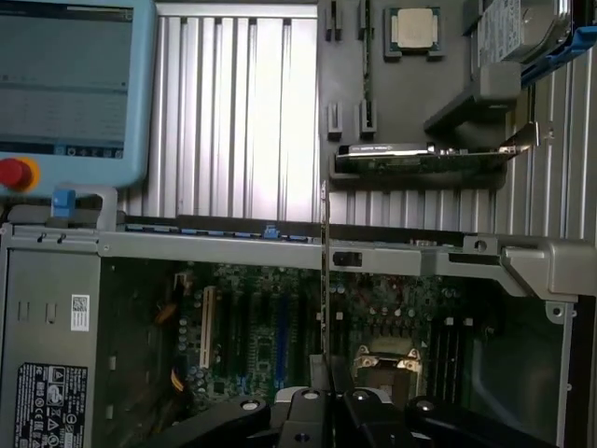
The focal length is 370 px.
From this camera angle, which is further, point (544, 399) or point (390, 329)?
point (390, 329)

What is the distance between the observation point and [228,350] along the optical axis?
40.3cm

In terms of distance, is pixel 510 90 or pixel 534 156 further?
pixel 534 156

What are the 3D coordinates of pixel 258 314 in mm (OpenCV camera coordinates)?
(-43, 94, 403)

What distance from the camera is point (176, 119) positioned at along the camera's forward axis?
1.386 feet

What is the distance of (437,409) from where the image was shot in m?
0.092

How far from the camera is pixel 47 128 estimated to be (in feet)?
1.286

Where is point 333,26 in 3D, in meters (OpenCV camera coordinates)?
(0.039, -0.219, 0.397)

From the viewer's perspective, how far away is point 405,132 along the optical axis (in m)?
0.408

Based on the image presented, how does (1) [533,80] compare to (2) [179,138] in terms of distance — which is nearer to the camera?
(1) [533,80]

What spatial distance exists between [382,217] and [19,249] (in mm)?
336

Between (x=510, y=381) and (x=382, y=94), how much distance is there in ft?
1.029

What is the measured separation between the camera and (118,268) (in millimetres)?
282

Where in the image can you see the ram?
(325, 281)

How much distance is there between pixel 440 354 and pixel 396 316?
0.062 meters

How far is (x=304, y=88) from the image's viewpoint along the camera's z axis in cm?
42.0

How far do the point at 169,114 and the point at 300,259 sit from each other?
276 millimetres

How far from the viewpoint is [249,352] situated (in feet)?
1.325
